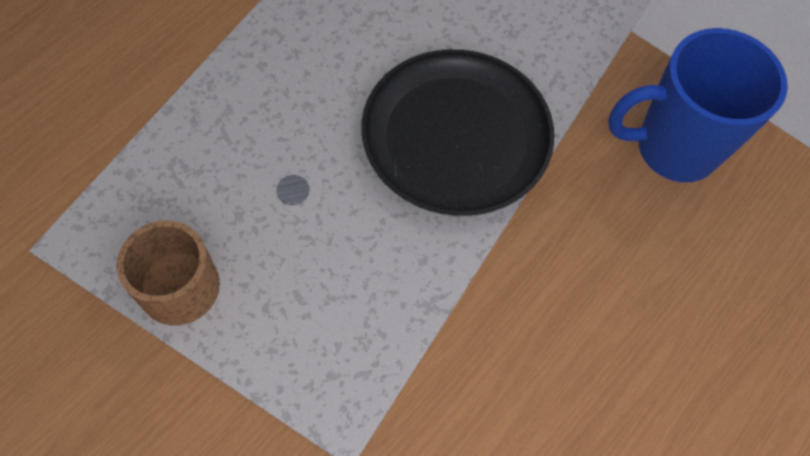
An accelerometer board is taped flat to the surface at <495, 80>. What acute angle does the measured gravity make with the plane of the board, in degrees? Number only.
65
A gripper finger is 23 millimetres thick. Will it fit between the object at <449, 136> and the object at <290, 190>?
yes
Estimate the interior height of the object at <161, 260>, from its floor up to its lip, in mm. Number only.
44
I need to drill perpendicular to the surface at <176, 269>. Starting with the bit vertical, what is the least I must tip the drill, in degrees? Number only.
0
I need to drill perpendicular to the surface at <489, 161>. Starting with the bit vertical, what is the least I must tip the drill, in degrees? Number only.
0
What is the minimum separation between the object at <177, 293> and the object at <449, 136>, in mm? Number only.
131
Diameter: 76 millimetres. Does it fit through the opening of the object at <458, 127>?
yes
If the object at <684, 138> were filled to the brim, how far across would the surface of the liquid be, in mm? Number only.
70
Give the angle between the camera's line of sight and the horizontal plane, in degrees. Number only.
65
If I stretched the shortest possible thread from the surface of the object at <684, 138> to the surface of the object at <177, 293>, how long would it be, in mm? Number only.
294
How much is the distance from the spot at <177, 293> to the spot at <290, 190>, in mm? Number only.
123
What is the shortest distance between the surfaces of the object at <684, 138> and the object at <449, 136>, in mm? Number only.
40
